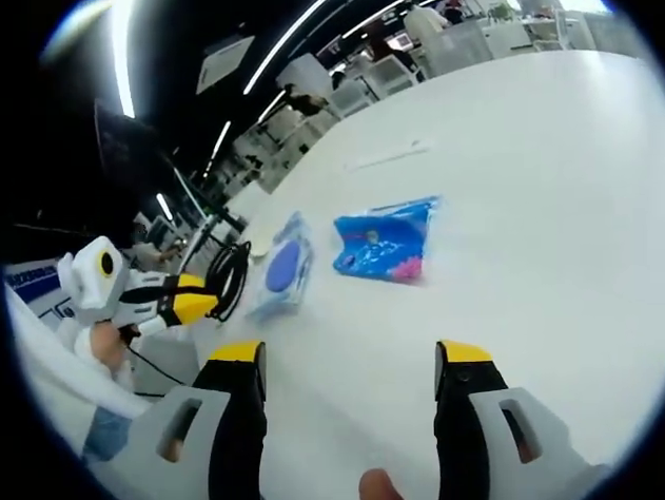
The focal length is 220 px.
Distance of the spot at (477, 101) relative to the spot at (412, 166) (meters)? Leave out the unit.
0.242
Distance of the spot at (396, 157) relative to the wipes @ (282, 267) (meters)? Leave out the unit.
0.289
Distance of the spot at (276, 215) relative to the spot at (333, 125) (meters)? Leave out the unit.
3.403
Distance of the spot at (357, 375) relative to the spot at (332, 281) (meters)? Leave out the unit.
0.132
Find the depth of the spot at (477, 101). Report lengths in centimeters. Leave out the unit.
31.2
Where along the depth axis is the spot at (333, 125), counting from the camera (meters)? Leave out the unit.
3.392
